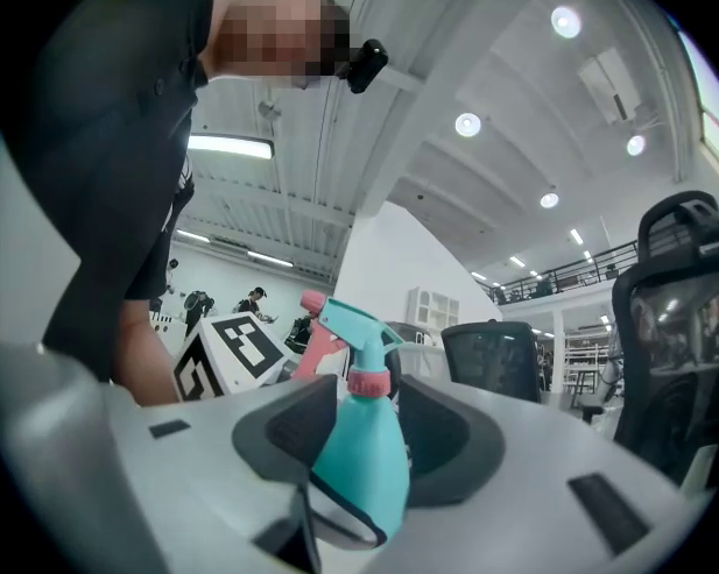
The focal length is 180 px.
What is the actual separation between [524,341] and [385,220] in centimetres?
303.6

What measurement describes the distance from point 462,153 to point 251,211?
14.421 feet

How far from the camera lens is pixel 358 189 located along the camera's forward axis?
2.048m

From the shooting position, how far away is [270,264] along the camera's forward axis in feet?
14.274

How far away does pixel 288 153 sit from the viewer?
1655 mm

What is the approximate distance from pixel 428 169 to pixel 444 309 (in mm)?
3173

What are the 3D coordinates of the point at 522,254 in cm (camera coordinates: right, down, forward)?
(505.6, -104.2, 420.6)

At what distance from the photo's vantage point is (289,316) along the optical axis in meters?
4.272

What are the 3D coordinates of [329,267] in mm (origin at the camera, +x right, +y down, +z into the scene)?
(-738, -483, 4248)

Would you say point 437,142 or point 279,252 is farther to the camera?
point 279,252

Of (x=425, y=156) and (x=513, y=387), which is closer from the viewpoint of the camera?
(x=513, y=387)

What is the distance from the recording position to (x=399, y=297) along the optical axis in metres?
2.838

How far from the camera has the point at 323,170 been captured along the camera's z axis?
185.8 centimetres

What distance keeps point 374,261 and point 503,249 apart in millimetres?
4582

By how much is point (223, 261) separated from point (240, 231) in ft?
3.744

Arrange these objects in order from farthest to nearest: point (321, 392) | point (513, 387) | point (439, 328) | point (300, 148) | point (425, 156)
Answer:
point (425, 156)
point (439, 328)
point (300, 148)
point (513, 387)
point (321, 392)

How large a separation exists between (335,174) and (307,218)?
44.88 inches

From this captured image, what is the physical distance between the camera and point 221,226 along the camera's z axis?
3.536 m

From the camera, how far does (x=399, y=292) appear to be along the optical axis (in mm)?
2856

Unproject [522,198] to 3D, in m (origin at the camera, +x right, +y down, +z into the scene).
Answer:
(4.251, -2.365, 3.284)

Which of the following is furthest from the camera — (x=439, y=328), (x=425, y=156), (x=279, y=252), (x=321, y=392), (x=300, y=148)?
(x=279, y=252)

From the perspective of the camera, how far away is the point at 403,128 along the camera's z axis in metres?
1.026

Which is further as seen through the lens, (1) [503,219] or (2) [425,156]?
(1) [503,219]
